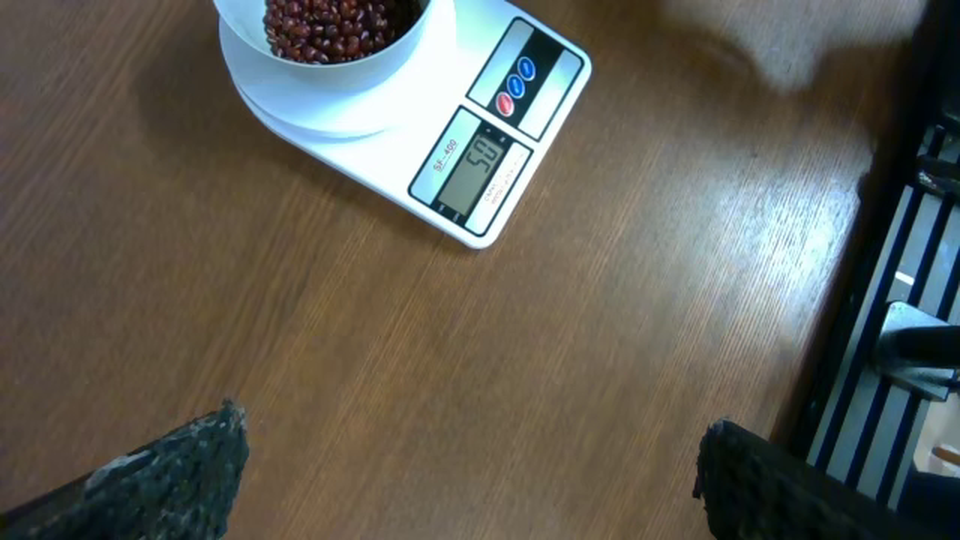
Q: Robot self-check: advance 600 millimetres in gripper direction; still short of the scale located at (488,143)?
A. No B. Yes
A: A
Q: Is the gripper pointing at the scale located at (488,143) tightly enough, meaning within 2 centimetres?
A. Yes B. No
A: A
